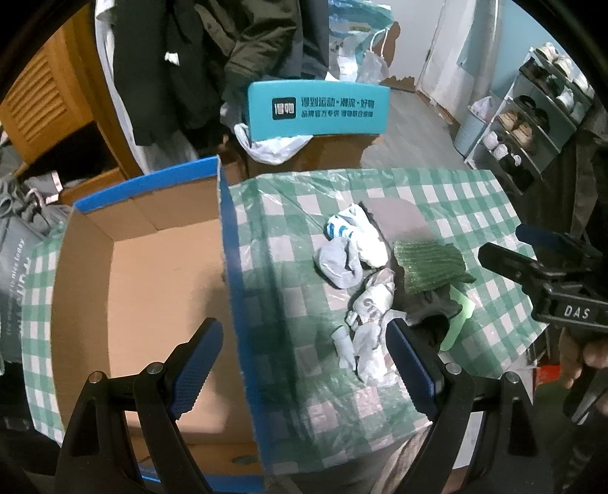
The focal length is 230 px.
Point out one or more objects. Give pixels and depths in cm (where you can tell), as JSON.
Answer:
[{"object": "green cloth", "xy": [429, 266], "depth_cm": 25.2}, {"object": "shoe rack", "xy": [532, 114]}]

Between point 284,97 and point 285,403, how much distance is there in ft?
1.721

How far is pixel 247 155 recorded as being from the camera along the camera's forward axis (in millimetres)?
592

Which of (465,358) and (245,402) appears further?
(465,358)

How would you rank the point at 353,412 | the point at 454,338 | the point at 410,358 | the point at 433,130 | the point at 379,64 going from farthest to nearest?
the point at 433,130 → the point at 379,64 → the point at 454,338 → the point at 353,412 → the point at 410,358

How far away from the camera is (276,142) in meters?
0.468

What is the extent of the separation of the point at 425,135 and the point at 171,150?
130.6cm

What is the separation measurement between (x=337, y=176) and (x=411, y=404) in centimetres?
34.4

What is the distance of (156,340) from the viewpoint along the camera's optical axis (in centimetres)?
23.9

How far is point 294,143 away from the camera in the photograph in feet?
1.557

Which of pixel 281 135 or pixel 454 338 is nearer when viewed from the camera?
pixel 454 338

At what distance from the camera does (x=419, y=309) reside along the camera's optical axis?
0.237 metres

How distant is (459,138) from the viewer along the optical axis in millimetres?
1037

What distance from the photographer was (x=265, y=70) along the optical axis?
352 mm

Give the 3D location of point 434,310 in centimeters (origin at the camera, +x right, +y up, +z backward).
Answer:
(14.8, -6.1, -22.8)

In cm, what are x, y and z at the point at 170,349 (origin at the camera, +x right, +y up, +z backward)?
(-16.2, -11.4, -23.6)

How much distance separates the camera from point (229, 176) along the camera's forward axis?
652 mm

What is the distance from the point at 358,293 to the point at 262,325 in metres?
0.128
